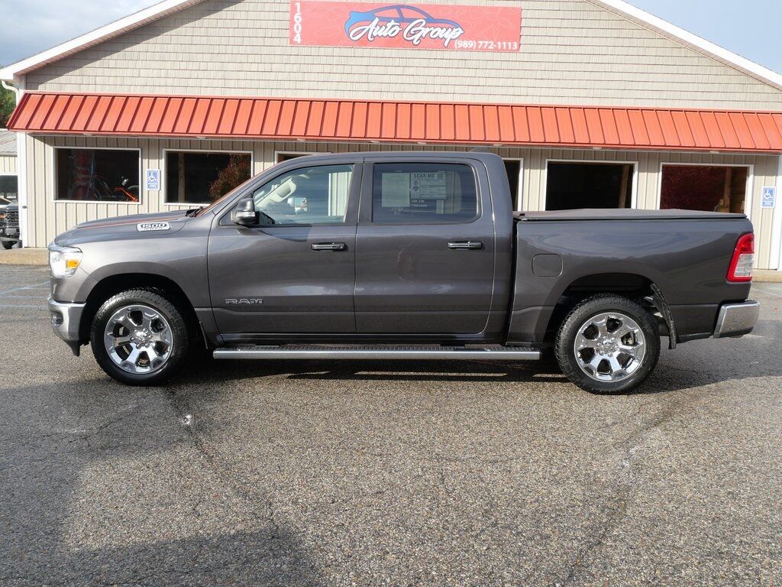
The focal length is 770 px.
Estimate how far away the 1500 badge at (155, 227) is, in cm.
605.7
